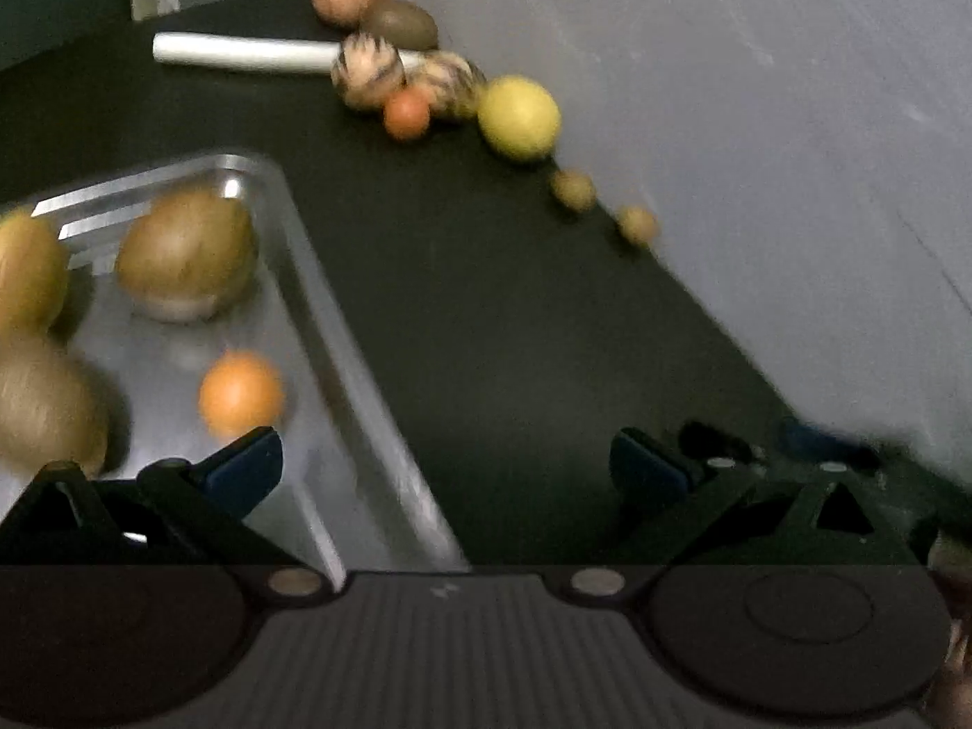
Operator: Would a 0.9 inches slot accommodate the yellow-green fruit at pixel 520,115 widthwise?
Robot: no
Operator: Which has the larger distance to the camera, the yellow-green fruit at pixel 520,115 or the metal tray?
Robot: the yellow-green fruit
